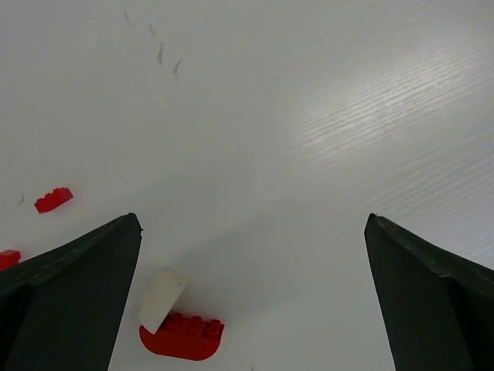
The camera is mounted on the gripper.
Suppose a caption reads 'the small red plastic brick at pixel (57, 197) appears on the right side of the small whitish plastic brick at pixel (169, 282)'. Is the caption correct? no
Suppose someone nudged the small red plastic brick at pixel (57, 197) closer to the gripper. In the camera's view, would it shift left or right? right
Which side of the frame should the arm head for if it wants to avoid the small whitish plastic brick at pixel (169, 282): right or left? right
